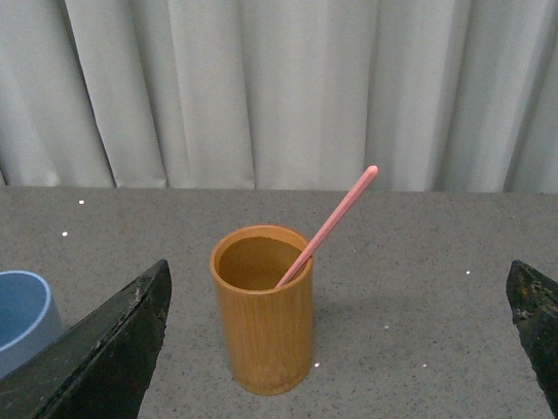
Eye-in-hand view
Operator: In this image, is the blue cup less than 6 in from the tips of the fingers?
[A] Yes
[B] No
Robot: B
